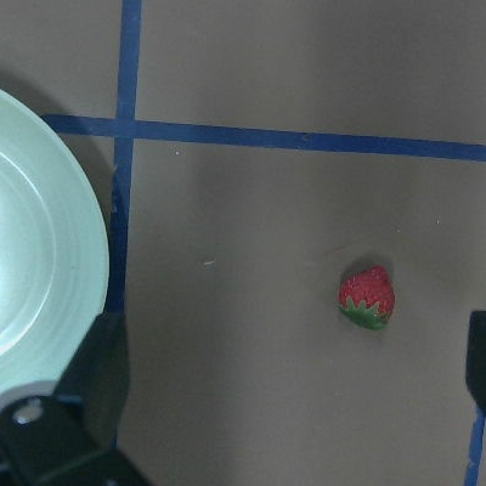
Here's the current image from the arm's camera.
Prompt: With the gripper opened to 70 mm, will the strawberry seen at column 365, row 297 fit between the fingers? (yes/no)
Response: yes

